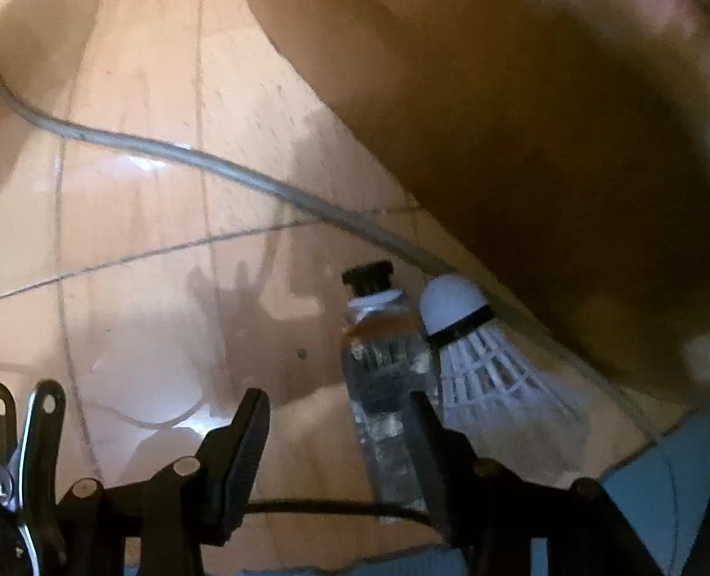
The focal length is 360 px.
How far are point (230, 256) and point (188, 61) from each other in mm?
106

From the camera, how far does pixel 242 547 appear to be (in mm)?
119

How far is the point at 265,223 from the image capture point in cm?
13.3

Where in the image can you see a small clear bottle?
[378,353]

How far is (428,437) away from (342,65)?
0.365ft

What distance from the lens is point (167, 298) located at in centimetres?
12.5

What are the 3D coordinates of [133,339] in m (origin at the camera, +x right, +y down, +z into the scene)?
(-0.089, 0.020, 0.122)

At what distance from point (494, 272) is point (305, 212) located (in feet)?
0.263

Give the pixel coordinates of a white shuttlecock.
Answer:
[482, 364]

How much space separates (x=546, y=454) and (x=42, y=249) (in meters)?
0.258

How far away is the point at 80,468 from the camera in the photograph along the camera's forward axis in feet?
0.364

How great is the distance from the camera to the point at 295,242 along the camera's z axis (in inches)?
5.29

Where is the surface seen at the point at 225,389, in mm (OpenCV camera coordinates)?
(-49, 39, 126)

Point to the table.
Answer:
[552,145]

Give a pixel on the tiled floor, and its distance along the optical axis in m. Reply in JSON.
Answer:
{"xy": [128, 260], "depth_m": 0.124}

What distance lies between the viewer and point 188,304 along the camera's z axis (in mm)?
127

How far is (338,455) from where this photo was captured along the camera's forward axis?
0.425 feet

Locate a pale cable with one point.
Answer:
(175, 150)

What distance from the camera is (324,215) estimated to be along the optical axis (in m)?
0.136
